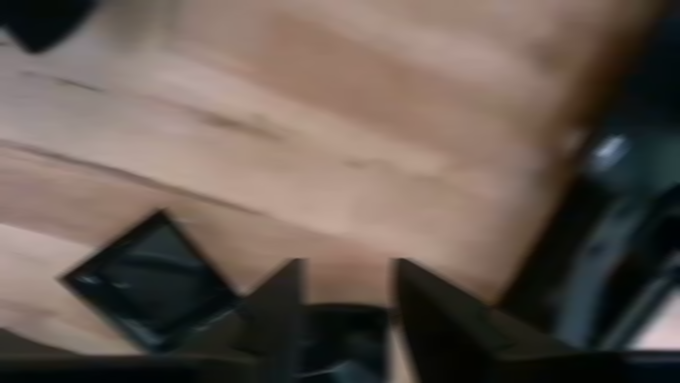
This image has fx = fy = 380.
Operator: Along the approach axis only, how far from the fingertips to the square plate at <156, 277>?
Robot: About 66 mm
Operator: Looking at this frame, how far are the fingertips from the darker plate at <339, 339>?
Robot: About 114 mm
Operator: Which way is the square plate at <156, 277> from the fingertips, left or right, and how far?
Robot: Left 91 mm
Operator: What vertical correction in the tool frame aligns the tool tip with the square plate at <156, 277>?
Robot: Down 42 mm
